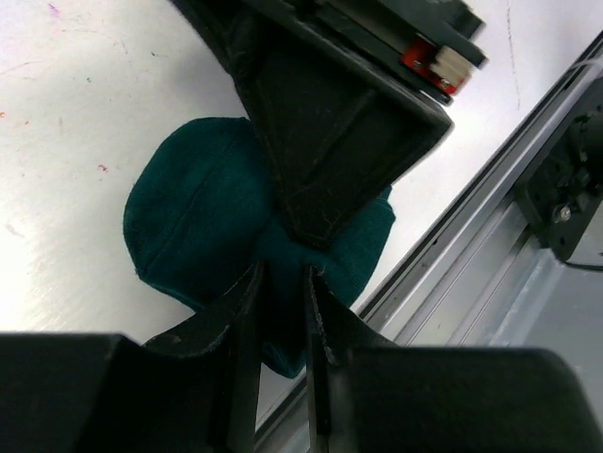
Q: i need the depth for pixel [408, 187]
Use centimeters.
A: approx. 22 centimeters
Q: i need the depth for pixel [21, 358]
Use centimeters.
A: approx. 3 centimeters
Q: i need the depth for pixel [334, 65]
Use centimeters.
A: approx. 11 centimeters
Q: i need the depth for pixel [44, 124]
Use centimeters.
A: approx. 14 centimeters
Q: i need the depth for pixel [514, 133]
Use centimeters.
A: approx. 29 centimeters
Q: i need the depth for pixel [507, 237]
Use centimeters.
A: approx. 26 centimeters
